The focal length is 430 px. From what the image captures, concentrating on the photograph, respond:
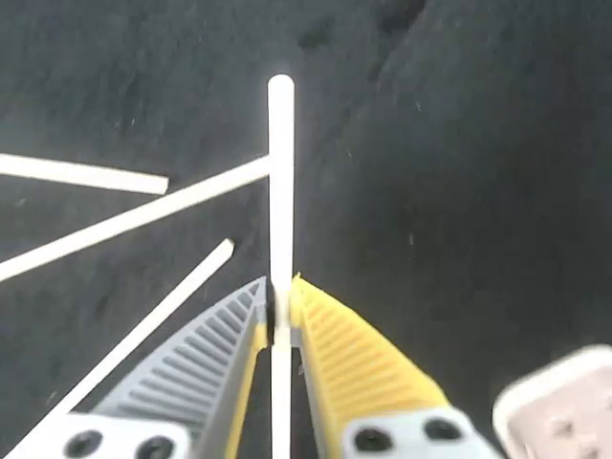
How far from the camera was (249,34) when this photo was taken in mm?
166

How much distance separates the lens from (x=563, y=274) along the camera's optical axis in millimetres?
205

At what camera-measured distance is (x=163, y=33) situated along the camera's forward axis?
164 mm

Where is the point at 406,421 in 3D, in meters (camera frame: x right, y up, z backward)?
(0.020, -0.035, -0.077)

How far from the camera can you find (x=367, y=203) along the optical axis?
0.19 m

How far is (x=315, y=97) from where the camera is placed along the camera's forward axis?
6.87 inches

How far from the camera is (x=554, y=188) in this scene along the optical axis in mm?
193

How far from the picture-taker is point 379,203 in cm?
19.0

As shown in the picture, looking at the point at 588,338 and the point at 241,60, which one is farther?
the point at 588,338

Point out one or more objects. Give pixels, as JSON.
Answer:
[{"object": "held chopstick", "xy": [279, 172]}]

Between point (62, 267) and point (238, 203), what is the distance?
0.08 meters

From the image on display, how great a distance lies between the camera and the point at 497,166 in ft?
0.62

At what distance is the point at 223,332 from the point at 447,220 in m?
0.12

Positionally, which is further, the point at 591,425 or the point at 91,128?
the point at 591,425

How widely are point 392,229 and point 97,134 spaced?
0.13 meters

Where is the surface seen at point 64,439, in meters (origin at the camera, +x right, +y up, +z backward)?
(-0.037, -0.035, -0.070)

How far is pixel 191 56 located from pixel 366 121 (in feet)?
0.24
